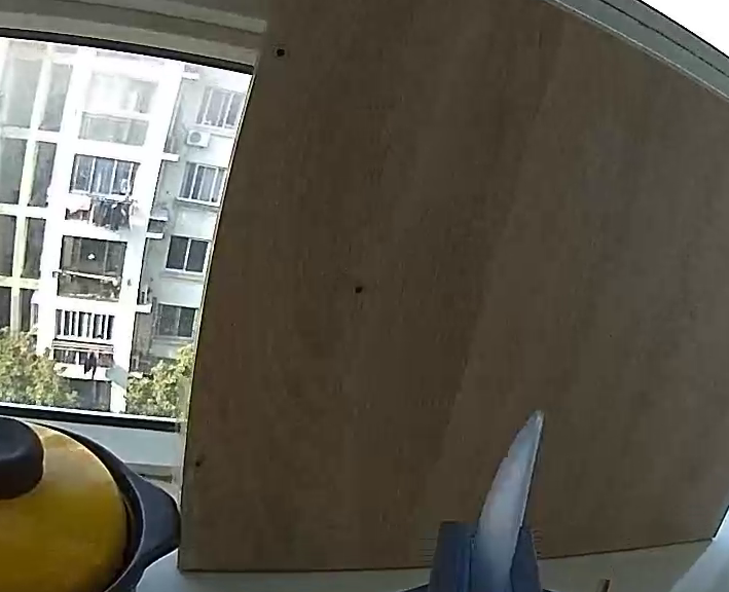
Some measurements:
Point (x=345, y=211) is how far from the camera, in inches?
approximately 14.2 in
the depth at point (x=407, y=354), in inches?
approximately 15.7 in
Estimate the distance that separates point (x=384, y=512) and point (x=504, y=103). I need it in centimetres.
approximately 28.6 cm
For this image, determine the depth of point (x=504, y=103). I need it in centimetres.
approximately 37.0 cm
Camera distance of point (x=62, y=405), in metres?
approximately 0.478 m
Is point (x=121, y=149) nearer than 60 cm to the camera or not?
yes
